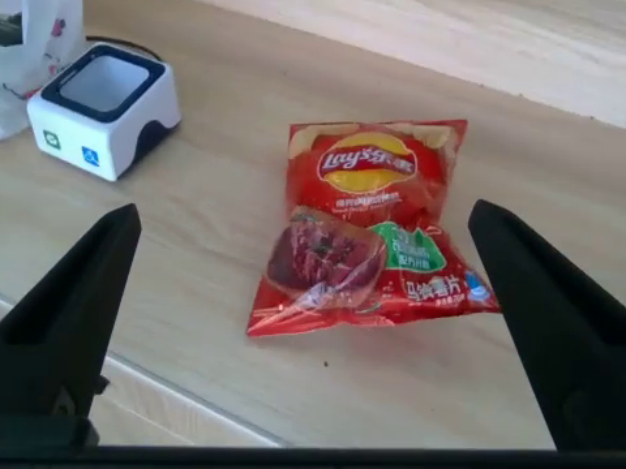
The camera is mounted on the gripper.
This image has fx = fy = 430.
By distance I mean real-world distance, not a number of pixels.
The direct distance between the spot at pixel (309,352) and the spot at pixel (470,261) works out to 0.17 m.
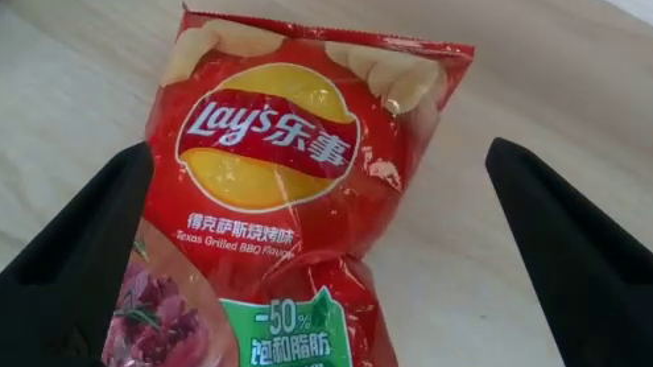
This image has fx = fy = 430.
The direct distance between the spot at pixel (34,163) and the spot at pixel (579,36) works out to 0.42 m.
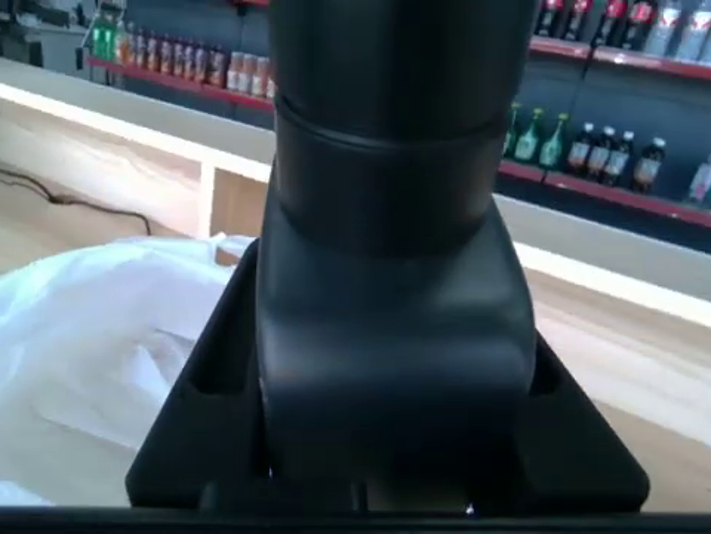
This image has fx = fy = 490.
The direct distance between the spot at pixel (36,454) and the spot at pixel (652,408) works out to 0.55 m.
